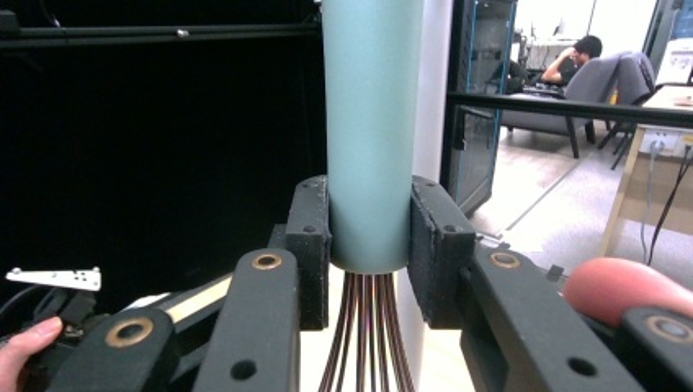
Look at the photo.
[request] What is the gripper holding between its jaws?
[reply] The handle of a whisk
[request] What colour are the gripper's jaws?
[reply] The gripper's jaws are black.
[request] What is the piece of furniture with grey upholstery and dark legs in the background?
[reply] A chair
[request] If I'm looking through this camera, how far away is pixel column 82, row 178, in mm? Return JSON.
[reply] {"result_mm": 950}
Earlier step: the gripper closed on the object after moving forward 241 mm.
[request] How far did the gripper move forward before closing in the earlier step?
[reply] The gripper moved forward 241 mm before closing.
